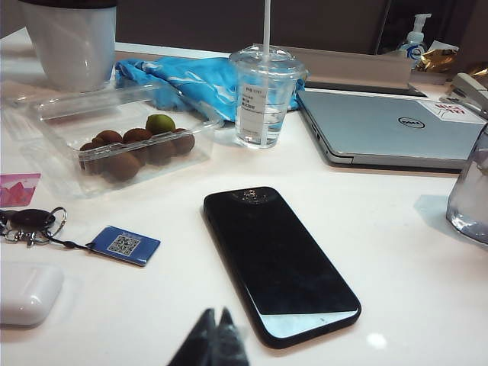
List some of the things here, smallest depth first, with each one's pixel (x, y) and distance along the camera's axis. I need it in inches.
- black smartphone: [292, 293], 10.2 in
- blue QR code tag: [113, 242], 11.3 in
- brown round fruit: [95, 167], 12.5 in
- pink card: [16, 190], 13.1 in
- brown round fruit: [123, 166], 13.2 in
- clear glass: [467, 206], 13.7 in
- brown round fruit: [160, 153], 14.1 in
- brown round fruit: [97, 142], 14.6 in
- brown round fruit: [184, 144], 14.8 in
- brown round fruit: [108, 136], 15.0 in
- brown round fruit: [134, 134], 15.5 in
- clear plastic cup: [264, 91], 16.2 in
- clear plastic container: [68, 124], 17.7 in
- white cup: [73, 41], 19.3 in
- silver Dell laptop: [373, 130], 20.0 in
- blue plastic bag: [212, 81], 22.0 in

